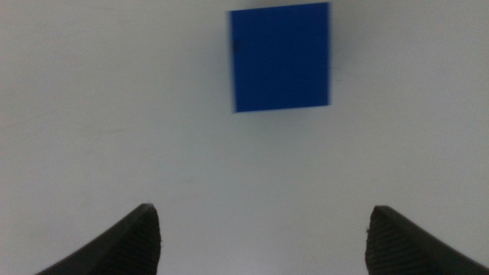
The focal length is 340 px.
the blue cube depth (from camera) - 166 millimetres
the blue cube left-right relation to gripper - Right
